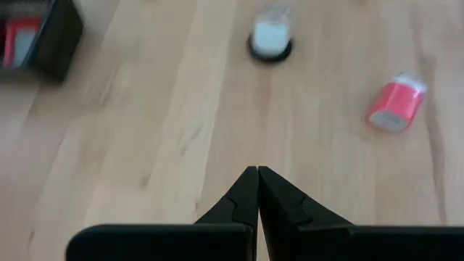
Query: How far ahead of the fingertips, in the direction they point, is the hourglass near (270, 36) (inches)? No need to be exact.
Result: The hourglass near (270, 36): 5 inches.
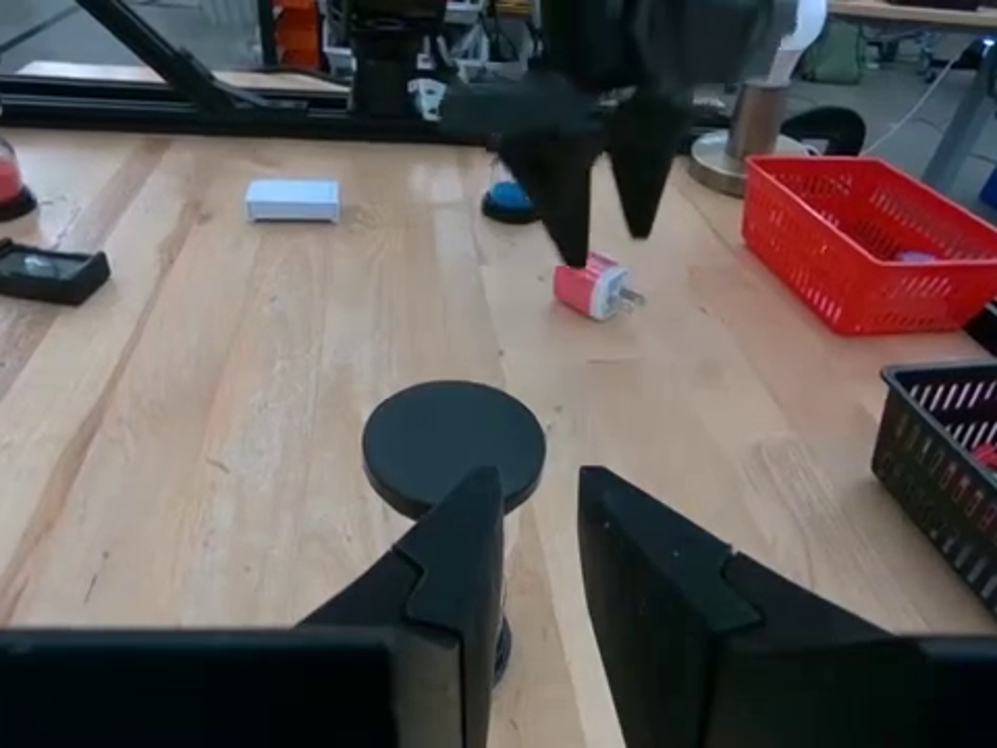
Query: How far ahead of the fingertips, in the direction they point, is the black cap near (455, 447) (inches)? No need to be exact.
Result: The black cap near (455, 447): 2 inches.
